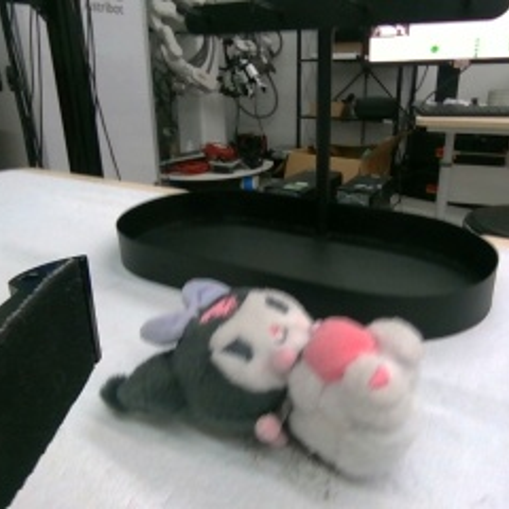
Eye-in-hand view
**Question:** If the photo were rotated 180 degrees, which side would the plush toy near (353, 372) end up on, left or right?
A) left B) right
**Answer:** A

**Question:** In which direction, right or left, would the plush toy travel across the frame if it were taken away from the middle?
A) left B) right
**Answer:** B

